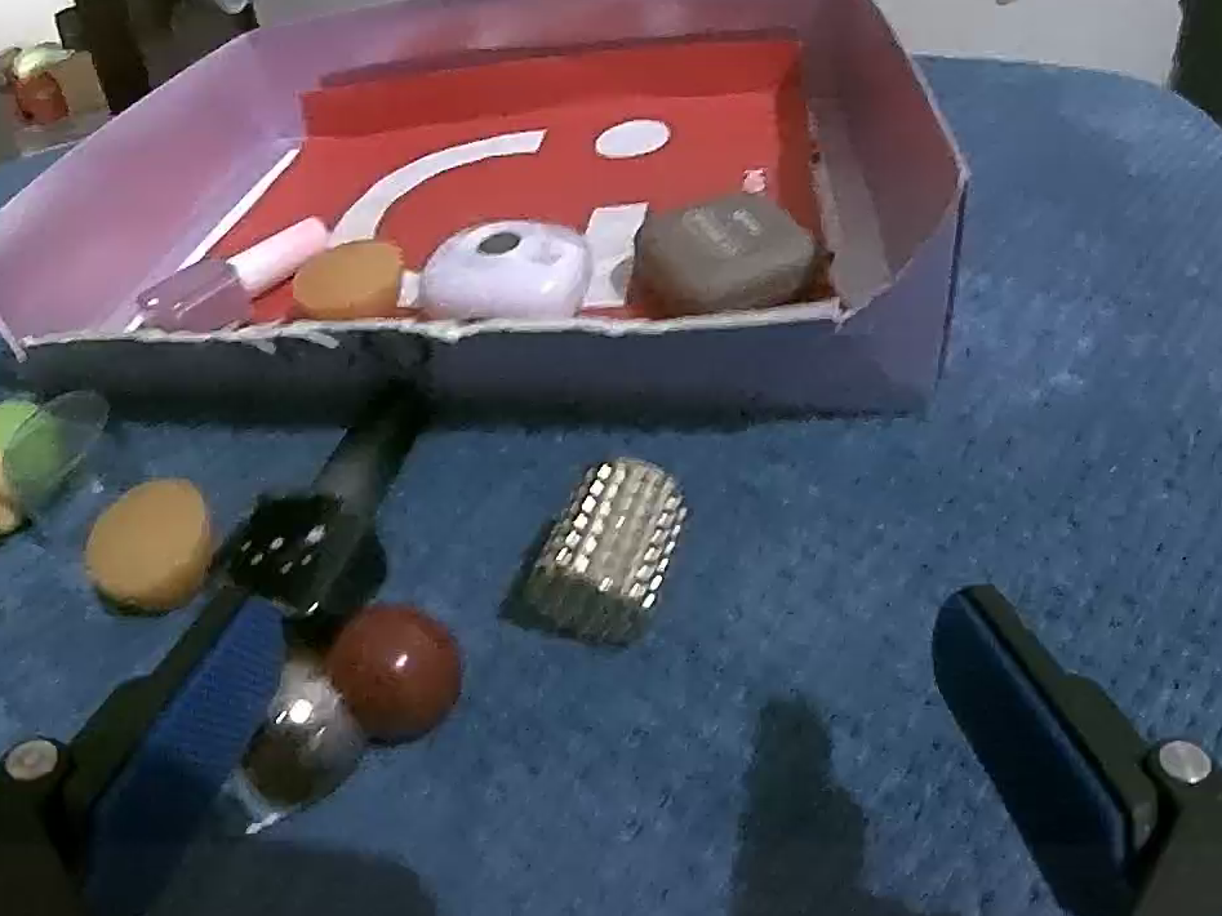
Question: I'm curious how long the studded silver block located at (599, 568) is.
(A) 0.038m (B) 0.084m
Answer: A

